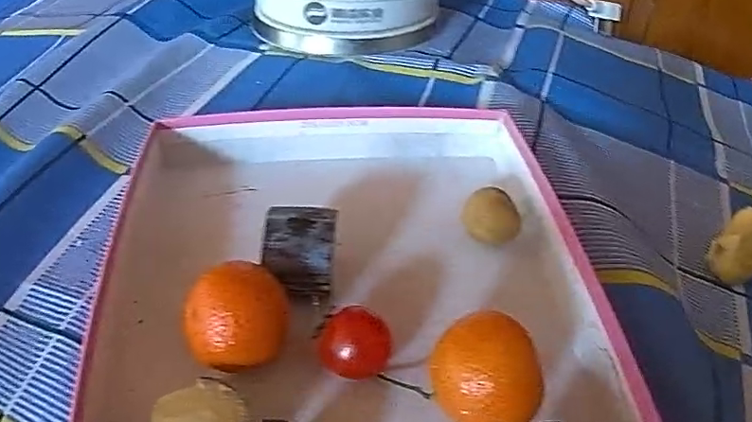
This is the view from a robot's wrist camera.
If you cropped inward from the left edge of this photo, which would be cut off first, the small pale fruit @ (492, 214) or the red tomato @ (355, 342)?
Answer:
the red tomato
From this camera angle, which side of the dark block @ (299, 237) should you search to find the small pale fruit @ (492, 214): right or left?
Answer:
right
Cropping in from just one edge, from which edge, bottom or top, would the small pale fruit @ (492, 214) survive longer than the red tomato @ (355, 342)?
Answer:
bottom
